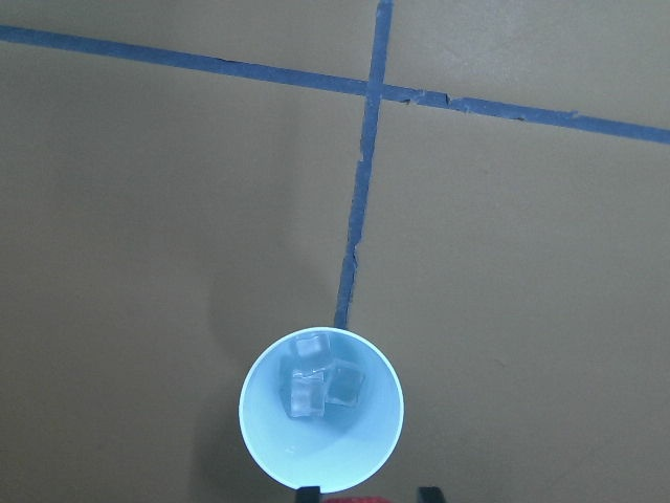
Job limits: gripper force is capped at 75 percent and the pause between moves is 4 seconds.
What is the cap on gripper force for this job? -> The gripper force is capped at 75 percent.
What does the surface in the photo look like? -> It is a plain greyish-brown surface marked with crossing blue lines.
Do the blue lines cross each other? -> Yes, two blue lines cross near the top of the photo.
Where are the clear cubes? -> Inside the round container
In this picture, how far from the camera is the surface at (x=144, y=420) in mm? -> I'd estimate 306mm.
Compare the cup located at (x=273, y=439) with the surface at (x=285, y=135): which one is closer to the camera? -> The cup located at (x=273, y=439).
